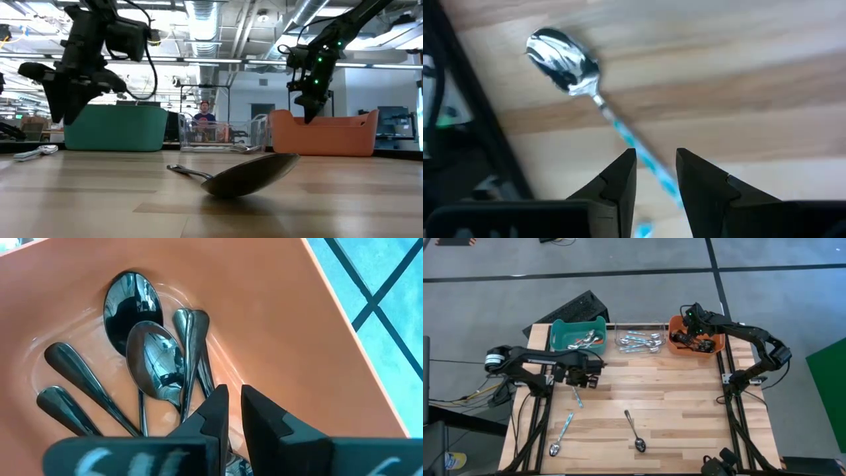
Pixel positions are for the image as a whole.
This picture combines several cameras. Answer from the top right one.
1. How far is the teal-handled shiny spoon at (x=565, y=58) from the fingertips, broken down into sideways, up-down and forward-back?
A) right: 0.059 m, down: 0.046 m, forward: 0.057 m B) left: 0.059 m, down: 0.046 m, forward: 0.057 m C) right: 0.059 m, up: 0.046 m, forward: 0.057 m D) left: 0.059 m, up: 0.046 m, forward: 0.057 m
D
